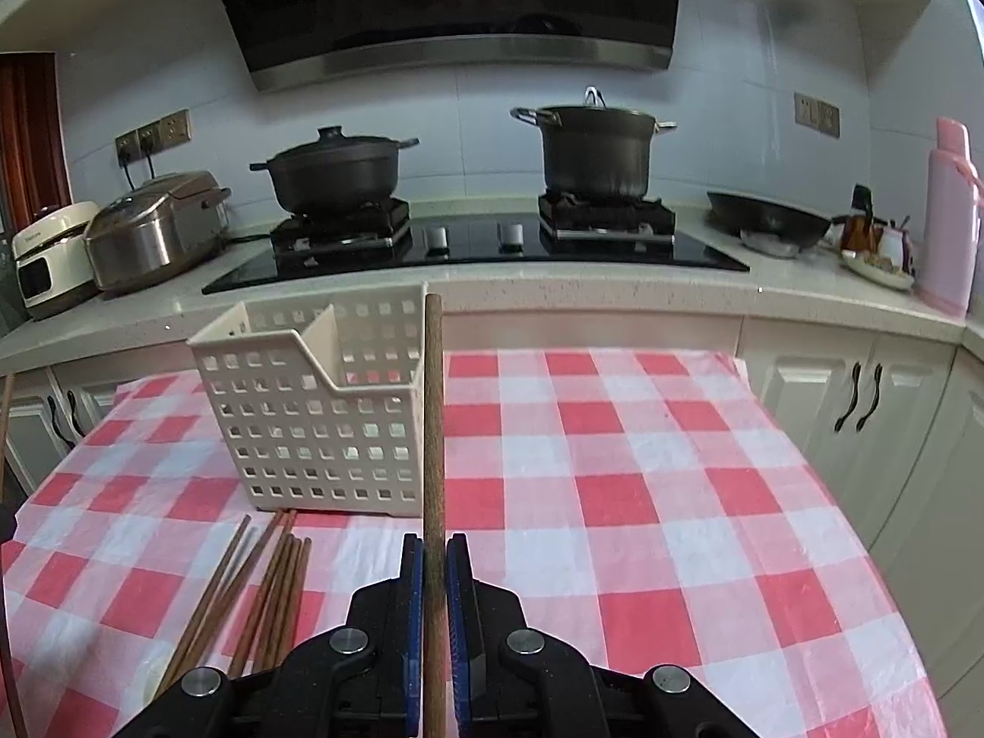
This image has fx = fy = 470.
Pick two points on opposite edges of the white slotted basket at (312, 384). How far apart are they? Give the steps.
True span ≈ 15.8 cm
Edge pixels: (303, 508), (306, 295)
Span in the image = sqrt((306 - 303)^2 + (508 - 295)^2) = 213 px
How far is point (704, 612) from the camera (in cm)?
23.2
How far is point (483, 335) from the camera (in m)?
0.55
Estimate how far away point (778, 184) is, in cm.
82.1
